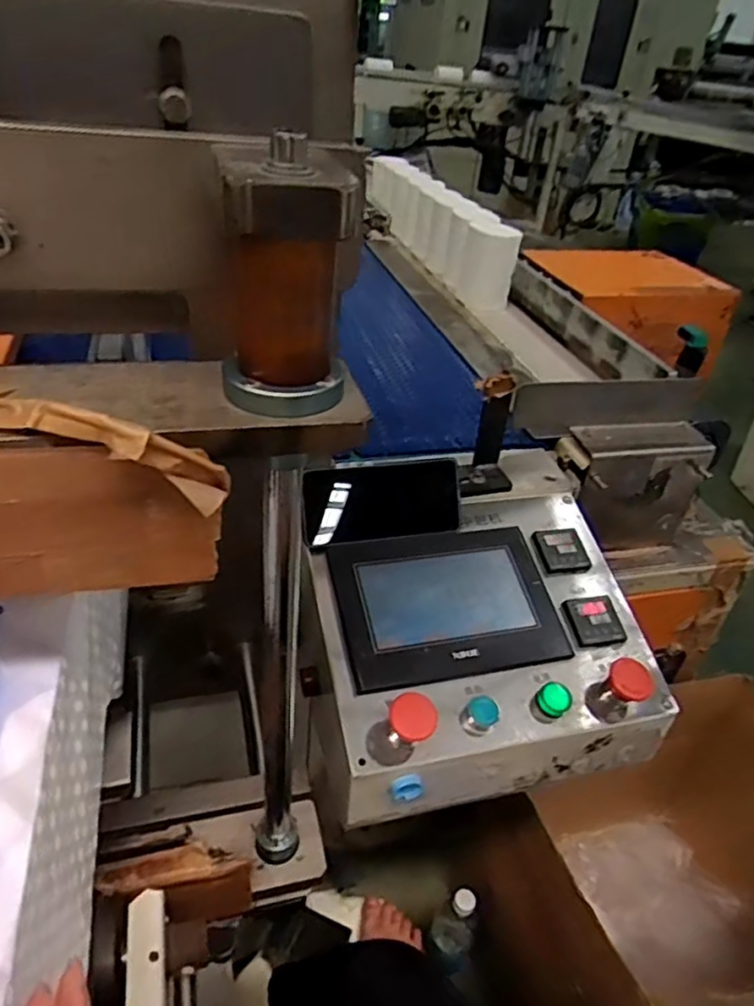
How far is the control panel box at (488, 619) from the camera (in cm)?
68.1
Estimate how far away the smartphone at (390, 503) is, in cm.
65.7
